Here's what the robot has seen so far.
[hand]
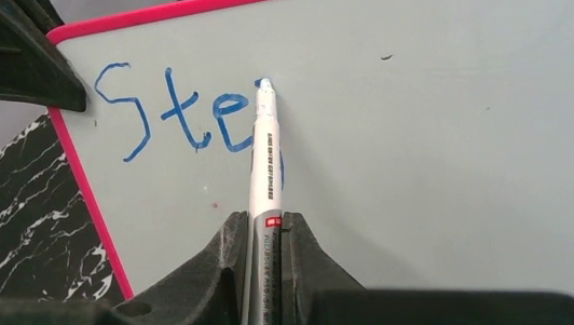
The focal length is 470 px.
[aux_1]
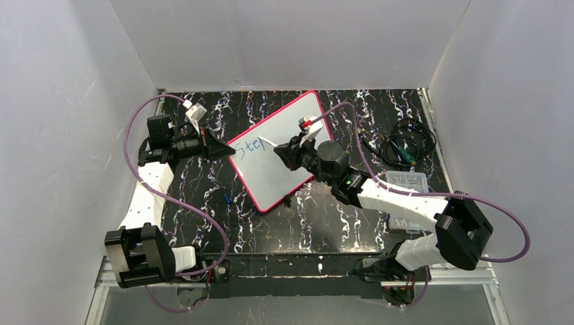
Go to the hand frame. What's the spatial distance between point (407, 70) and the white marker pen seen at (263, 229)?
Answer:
About 9.2cm.
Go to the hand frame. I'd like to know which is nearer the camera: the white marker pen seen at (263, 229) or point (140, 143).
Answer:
The white marker pen seen at (263, 229).
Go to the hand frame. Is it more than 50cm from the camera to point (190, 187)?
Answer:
No.
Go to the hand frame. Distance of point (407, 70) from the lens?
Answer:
About 18.0cm.
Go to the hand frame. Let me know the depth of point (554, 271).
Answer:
About 19.6cm.
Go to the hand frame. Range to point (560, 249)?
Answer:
About 19.1cm.
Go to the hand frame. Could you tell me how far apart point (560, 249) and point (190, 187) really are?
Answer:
About 16.5cm.
